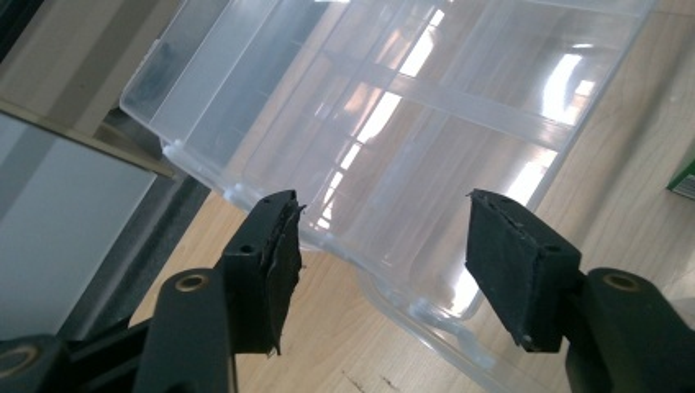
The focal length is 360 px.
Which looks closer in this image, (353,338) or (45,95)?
(353,338)

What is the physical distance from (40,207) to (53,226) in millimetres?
81

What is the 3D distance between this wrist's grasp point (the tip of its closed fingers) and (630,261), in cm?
23.2

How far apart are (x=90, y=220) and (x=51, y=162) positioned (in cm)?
24.1

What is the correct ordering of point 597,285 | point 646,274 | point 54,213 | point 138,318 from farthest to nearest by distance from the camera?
point 54,213 > point 138,318 > point 646,274 > point 597,285

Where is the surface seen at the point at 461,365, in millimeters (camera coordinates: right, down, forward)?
(87, 130, 268)

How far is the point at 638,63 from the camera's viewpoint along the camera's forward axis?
0.924ft

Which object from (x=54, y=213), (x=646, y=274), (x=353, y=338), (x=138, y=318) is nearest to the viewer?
(x=646, y=274)

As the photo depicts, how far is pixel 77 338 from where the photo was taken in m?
1.32

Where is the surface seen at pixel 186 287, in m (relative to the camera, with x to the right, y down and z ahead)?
(-0.030, 0.017, 0.067)

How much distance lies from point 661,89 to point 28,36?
1.33 meters

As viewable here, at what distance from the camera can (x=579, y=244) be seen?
0.853 ft

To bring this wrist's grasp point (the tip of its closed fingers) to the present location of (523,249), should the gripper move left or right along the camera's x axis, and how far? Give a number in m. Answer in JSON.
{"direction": "right", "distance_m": 0.027}

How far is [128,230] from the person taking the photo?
132.8 cm

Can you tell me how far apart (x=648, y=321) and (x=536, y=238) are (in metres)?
0.02

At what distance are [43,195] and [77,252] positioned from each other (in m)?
0.25

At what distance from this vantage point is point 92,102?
1111mm

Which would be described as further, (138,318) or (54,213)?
(54,213)

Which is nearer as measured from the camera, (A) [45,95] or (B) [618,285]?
(B) [618,285]

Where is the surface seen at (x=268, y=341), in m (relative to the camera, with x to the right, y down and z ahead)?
(-0.017, 0.031, 0.075)

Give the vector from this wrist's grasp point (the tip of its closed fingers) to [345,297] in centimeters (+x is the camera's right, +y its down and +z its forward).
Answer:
(-1.2, 8.7, 21.2)

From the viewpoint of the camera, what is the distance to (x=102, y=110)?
3.738ft

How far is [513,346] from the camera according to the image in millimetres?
257

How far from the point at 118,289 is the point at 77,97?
714 mm

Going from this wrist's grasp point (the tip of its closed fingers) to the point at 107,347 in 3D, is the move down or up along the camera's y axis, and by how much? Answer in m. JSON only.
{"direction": "down", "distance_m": 0.020}

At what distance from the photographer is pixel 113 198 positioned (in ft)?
4.10

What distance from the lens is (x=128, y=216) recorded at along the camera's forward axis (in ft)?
4.32
